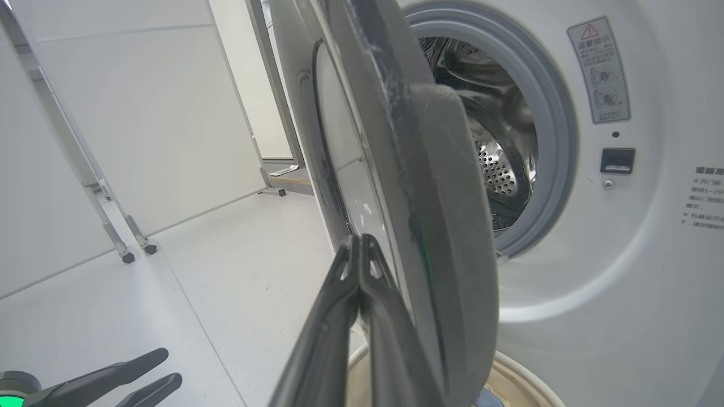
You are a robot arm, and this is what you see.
- is the point at x=239, y=156 behind the point at x=169, y=116 depth-wise
Reply YES or NO.
= YES
- How far apart are the point at x=169, y=116 and the point at x=659, y=390 in real space, point to point? (Unit: cm) Number only.
= 212.9
- Depth order question: does the point at x=45, y=247 come after the point at x=595, y=132 going away from the camera? Reply YES or NO.
= YES
- What distance is the point at x=659, y=390 from the camera at? (Unit: cm) Number only.
= 25.8
- Range to the point at x=199, y=302? (Unit: cm) Number only.
= 107.2
- Does the point at x=610, y=214 fall at a range of less than 60 centimeters from the camera? Reply YES or NO.
= YES
